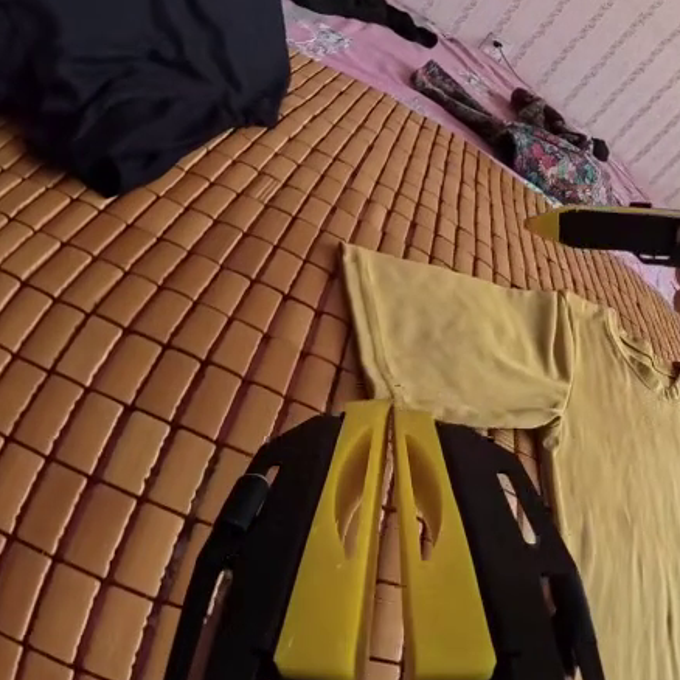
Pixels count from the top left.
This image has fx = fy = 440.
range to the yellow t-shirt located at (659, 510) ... 29 cm
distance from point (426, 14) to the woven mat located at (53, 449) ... 164 cm
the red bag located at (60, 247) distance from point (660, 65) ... no red bag visible
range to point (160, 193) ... 28 cm
